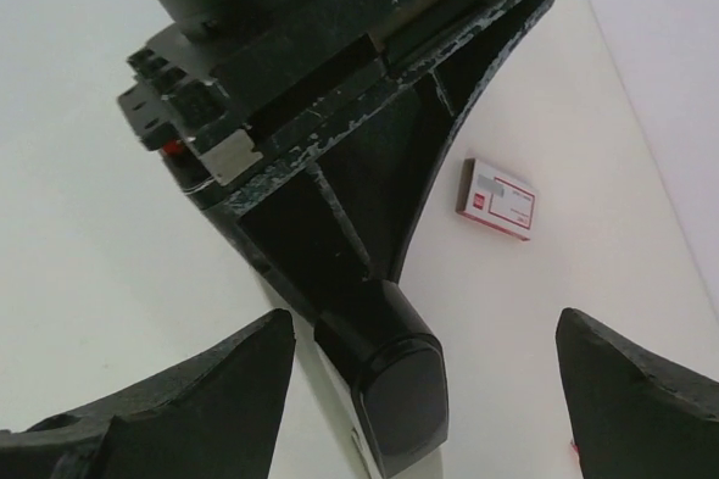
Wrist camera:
Is the small box located at <496, 196> sitting left or right of the fingertips?
right
How far away does the small box located at <496, 196> sit from the point where this was shot in centimetres?
36.8
